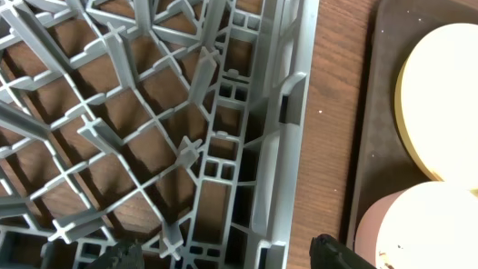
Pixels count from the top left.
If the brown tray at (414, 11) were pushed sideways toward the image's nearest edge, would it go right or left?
right

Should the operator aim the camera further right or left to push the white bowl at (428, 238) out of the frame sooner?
left

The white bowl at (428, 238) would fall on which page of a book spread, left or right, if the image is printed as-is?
right

